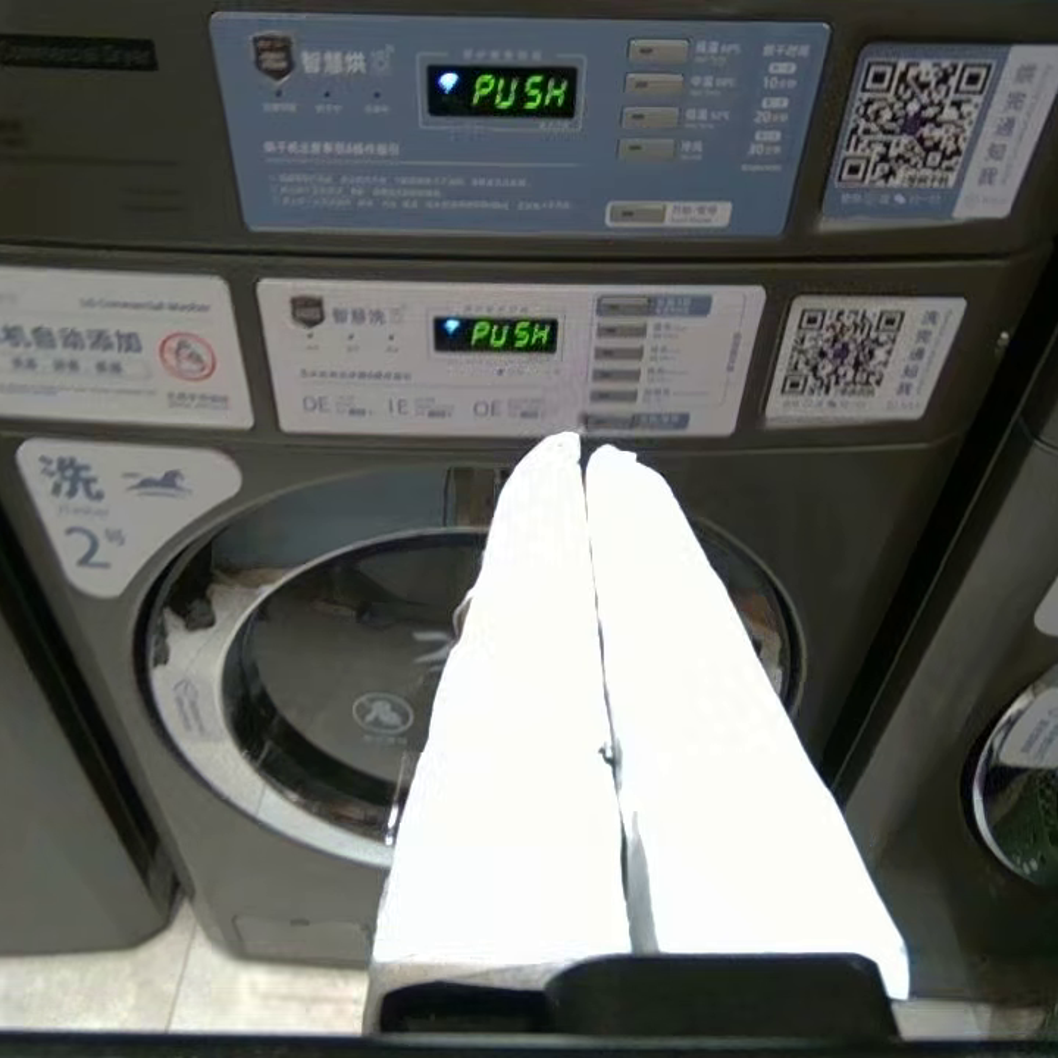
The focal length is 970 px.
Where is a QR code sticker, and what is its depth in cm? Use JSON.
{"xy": [922, 97], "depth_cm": 46.5}
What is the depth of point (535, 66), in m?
0.448
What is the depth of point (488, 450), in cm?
60.8
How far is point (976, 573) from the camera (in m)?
0.708
